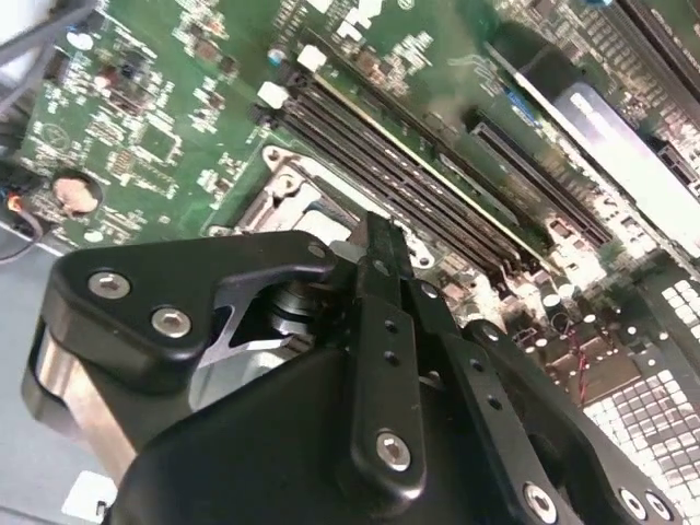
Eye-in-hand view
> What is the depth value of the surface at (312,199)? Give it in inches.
8.1
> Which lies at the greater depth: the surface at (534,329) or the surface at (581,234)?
surface at (534,329)
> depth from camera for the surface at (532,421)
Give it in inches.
3.8
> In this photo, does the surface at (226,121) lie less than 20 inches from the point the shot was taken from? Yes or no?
Yes
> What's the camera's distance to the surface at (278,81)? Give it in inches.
6.5
